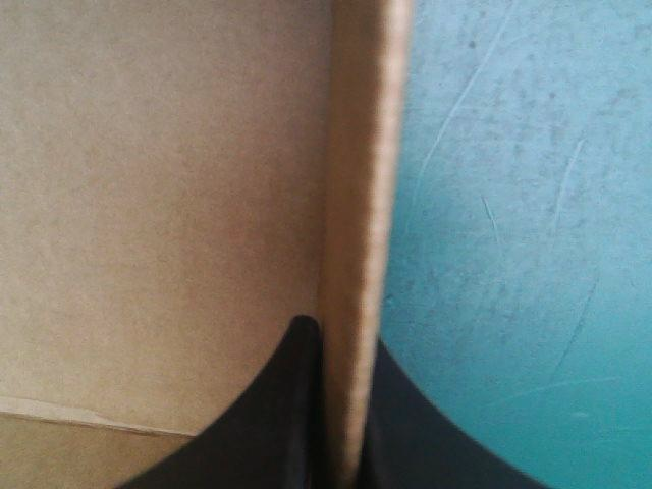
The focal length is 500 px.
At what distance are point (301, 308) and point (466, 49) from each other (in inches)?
4.16

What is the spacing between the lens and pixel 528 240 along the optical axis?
179 millimetres

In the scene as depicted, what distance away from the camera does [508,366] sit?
7.48 inches

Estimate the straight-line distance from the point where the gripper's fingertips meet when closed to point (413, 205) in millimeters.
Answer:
75

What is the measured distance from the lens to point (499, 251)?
0.593 feet

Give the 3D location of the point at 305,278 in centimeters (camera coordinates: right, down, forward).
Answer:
(-0.7, 2.1, 18.1)

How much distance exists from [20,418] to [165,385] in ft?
0.20

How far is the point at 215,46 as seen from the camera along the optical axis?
0.17m

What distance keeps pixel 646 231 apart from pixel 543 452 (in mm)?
92

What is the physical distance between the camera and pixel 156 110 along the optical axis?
0.17m

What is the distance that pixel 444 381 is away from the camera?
19.3 centimetres

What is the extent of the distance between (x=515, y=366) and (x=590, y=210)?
0.06m

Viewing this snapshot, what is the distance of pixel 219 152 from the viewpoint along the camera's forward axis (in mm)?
176

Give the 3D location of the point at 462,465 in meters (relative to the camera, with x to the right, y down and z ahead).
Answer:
(0.018, 0.031, 0.065)

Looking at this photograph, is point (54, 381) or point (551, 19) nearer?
point (551, 19)

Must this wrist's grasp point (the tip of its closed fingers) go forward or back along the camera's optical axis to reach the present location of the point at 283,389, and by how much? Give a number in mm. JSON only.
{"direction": "back", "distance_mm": 37}

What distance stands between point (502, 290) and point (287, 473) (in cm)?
14.0

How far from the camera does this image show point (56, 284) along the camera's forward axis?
0.19 m

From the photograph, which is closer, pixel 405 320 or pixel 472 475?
pixel 472 475

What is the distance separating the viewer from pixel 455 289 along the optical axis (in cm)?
18.5

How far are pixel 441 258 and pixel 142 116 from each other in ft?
0.38

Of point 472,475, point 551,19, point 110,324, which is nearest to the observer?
point 472,475

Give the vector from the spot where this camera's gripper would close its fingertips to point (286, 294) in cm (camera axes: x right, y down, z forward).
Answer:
(-1.5, -0.5, 6.0)

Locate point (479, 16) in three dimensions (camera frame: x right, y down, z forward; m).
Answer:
(0.050, -0.066, 0.165)

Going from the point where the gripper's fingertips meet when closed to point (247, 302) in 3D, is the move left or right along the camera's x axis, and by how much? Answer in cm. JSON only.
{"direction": "left", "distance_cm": 3.0}

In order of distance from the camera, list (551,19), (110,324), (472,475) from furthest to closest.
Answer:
(110,324), (551,19), (472,475)

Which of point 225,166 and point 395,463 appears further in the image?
point 225,166
